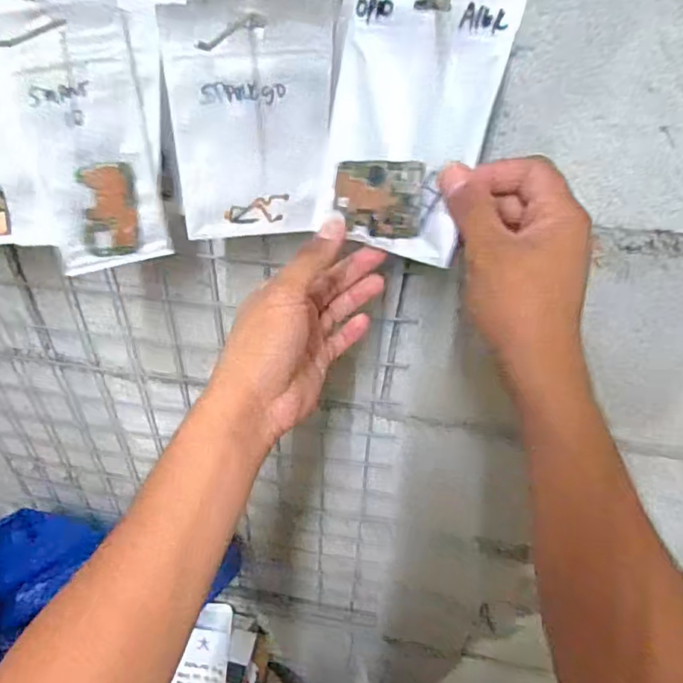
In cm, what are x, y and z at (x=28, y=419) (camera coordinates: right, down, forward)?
(-43.1, 10.6, 73.3)

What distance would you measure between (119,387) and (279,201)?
362mm

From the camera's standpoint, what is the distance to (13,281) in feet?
1.929

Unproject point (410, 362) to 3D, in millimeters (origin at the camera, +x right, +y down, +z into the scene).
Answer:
(66, 24, 598)

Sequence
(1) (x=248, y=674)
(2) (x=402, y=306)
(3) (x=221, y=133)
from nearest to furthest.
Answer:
1. (3) (x=221, y=133)
2. (2) (x=402, y=306)
3. (1) (x=248, y=674)

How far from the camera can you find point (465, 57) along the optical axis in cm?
36.1

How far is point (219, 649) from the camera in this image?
0.959m

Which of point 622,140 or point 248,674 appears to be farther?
point 248,674

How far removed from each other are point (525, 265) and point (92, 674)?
321mm

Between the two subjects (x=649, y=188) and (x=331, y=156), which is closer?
(x=331, y=156)

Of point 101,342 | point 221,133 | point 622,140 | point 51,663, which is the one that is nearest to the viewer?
point 51,663

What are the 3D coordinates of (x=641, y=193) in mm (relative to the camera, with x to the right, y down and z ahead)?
(213, -104, 460)

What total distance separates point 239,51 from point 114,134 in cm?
10.1

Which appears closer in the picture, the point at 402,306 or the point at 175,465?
the point at 175,465

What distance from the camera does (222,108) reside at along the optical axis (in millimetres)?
387

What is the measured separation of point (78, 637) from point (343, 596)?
721mm

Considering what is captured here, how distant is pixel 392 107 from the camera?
1.281 feet

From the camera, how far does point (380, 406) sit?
64.0 centimetres

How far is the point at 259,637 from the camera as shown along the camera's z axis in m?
1.035

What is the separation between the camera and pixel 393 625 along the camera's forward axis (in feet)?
3.440

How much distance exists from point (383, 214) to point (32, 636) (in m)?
0.337

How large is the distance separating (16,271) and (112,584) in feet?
1.375

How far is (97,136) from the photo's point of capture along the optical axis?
1.267 ft
